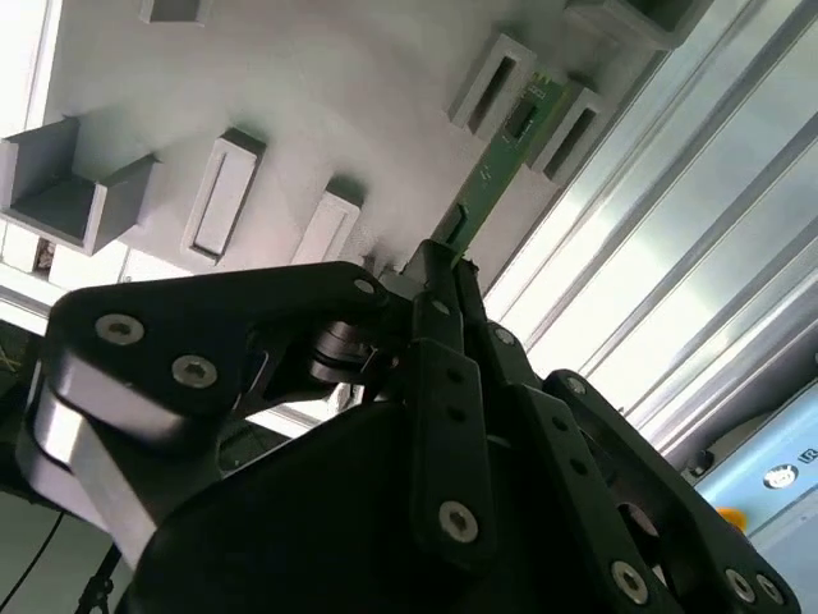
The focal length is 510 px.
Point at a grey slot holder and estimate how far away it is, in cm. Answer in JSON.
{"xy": [237, 152], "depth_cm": 20.7}
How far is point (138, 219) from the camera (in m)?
0.233
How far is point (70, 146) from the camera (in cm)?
21.3
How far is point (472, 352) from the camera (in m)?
0.124
